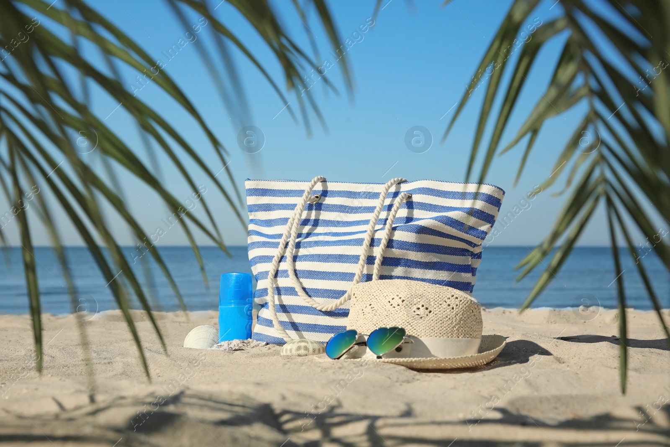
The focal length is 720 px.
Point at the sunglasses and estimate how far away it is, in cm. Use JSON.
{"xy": [371, 341], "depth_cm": 114.2}
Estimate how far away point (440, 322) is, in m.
1.17
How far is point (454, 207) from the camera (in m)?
1.39
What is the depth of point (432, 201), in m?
1.41
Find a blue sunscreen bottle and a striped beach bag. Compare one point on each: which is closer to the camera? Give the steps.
Blue sunscreen bottle: at (235, 307), depth ≈ 153.8 cm
Striped beach bag: at (356, 245), depth ≈ 138.4 cm
Compare the depths: 138.4 < 153.8
Closer to the camera: striped beach bag
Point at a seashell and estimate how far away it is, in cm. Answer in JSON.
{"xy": [303, 348], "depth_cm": 128.7}
